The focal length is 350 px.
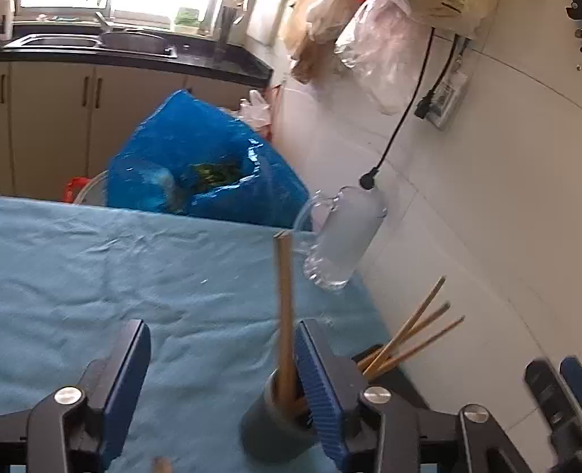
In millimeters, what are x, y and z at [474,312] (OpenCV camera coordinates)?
(309, 121, 511)

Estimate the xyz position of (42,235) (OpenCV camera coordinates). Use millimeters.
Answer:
(-351, -1, 405)

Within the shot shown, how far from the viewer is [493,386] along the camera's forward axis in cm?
44.8

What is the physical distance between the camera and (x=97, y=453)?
0.057 m

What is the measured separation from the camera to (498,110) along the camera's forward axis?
18.89 inches

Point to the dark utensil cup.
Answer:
(271,436)

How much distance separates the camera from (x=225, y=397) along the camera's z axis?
349 millimetres

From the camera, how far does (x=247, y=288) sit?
1.623 feet

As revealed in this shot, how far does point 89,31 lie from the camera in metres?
1.328

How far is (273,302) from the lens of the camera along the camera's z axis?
0.492m

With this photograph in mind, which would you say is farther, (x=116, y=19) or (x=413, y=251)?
(x=116, y=19)

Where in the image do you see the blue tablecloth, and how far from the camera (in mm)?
(45,289), 347 mm

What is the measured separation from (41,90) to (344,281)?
1.318 meters

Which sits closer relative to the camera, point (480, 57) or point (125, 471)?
point (125, 471)

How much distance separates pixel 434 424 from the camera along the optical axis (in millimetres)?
76

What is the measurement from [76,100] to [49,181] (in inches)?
16.40

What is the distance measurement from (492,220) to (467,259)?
0.080m

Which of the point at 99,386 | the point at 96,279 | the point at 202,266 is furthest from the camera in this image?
the point at 202,266

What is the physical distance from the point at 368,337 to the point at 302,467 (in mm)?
236
